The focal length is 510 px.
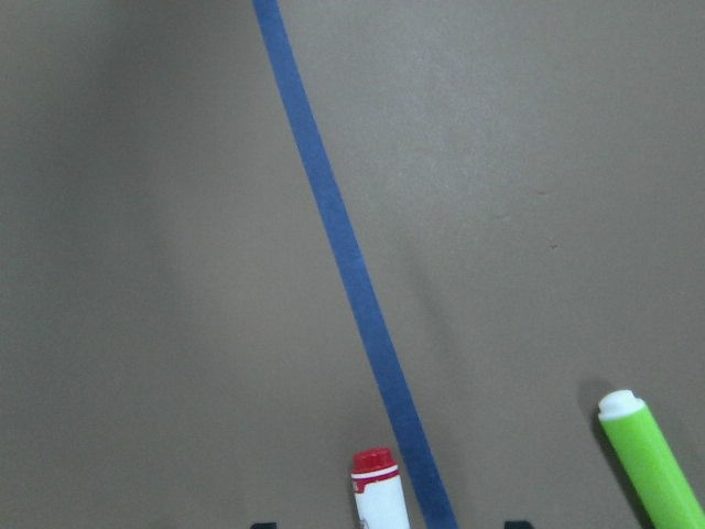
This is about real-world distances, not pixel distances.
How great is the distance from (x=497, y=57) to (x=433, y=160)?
52mm

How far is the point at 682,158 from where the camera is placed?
0.20 metres

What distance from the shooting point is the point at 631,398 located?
169 mm

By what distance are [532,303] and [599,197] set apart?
1.95 inches

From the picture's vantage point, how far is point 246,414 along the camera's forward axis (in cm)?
18.3

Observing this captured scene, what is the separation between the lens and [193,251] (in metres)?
0.20

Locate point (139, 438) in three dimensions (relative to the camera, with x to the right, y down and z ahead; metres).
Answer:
(-0.077, 0.061, 0.183)

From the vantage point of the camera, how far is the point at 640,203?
194 millimetres

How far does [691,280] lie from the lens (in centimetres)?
18.7

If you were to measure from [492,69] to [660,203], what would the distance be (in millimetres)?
83

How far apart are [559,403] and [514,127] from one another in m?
0.11

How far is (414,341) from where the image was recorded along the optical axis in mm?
186

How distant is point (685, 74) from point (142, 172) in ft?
0.73

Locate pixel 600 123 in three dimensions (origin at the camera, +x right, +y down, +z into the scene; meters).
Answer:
(0.098, -0.056, 0.202)

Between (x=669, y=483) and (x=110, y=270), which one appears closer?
(x=669, y=483)

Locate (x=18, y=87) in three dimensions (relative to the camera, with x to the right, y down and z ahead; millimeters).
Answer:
(-143, -76, 217)

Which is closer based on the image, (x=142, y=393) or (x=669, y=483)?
(x=669, y=483)

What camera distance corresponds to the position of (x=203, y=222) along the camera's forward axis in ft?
0.66

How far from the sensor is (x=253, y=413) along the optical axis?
0.602 feet

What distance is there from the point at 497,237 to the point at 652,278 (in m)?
0.06
